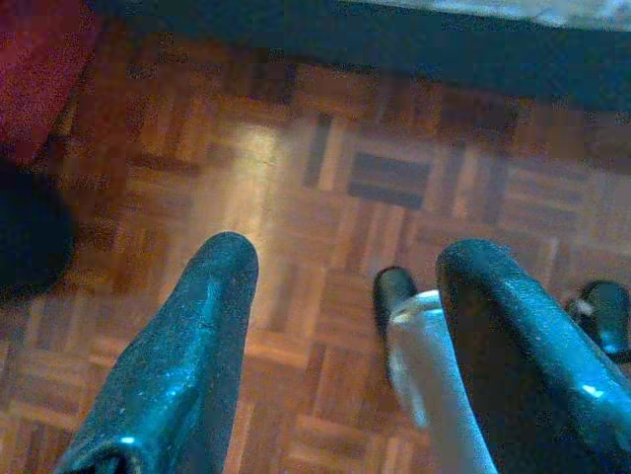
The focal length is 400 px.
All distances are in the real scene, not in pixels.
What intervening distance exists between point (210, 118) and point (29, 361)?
57.9 centimetres

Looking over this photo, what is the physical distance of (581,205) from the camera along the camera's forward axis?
63.9 centimetres

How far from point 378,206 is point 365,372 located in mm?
281

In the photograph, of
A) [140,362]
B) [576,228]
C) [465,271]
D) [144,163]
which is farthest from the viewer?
[144,163]

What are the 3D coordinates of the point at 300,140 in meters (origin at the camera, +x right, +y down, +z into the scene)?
(-0.023, -0.163, 0.693)

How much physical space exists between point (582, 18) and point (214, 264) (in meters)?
0.518

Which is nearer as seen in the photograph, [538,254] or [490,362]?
[490,362]

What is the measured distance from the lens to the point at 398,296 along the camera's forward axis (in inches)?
24.03

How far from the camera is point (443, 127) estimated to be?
26.13 inches

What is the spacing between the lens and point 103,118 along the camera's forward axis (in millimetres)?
747

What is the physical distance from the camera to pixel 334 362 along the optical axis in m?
0.678

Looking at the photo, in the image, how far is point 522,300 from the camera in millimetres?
69

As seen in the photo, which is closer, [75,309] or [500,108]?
[500,108]

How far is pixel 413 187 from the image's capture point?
669 millimetres

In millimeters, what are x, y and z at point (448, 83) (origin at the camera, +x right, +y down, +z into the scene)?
(227, -253, 663)

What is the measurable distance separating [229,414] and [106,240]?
76.7 centimetres

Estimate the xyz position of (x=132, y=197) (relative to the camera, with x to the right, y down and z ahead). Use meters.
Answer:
(-0.333, -0.069, 0.736)

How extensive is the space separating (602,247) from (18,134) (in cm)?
97.9

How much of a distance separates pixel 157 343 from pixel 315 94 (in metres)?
0.681

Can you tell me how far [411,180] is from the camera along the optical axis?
2.198 ft

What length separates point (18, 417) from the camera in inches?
30.17

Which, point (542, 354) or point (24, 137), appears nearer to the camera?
point (542, 354)

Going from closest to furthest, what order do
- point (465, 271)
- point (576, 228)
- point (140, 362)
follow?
point (140, 362) → point (465, 271) → point (576, 228)
